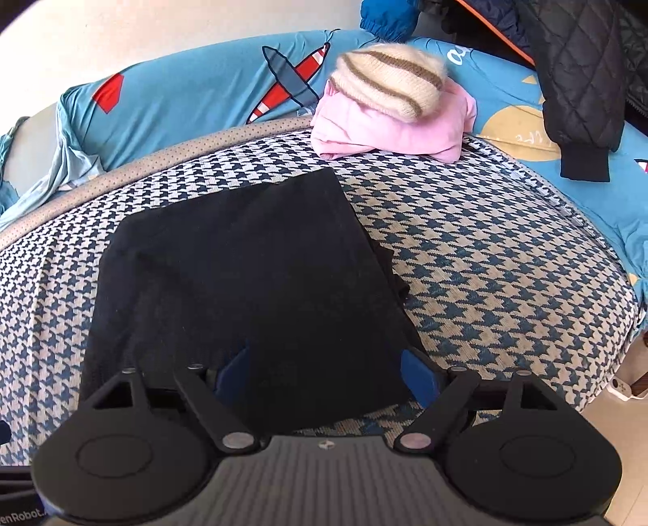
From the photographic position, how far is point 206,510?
0.120 ft

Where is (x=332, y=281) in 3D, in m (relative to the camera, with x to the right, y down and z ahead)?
(0.005, 0.000, 0.213)

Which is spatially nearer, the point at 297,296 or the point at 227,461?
the point at 227,461

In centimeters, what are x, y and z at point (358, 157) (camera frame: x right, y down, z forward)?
(4.2, -16.2, 37.0)

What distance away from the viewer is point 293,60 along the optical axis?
1.356ft

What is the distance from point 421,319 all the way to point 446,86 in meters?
0.390

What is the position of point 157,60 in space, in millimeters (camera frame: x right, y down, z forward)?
(-270, -356, 330)

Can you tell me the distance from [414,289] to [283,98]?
0.402m

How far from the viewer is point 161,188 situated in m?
0.343

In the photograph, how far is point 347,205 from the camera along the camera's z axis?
25.6 cm

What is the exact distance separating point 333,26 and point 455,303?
593 mm

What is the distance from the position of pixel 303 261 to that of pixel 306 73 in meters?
0.404

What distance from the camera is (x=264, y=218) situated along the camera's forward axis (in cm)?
25.0

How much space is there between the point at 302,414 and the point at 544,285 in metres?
0.243

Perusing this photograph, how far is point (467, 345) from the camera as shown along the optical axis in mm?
200

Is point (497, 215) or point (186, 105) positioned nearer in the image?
point (497, 215)

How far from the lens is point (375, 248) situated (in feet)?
0.783

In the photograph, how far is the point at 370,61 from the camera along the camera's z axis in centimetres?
35.3

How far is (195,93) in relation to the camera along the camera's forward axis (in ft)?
1.234

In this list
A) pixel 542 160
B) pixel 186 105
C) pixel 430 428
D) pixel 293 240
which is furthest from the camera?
pixel 186 105

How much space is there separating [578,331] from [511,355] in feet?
0.304

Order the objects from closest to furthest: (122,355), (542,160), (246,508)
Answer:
(246,508)
(122,355)
(542,160)
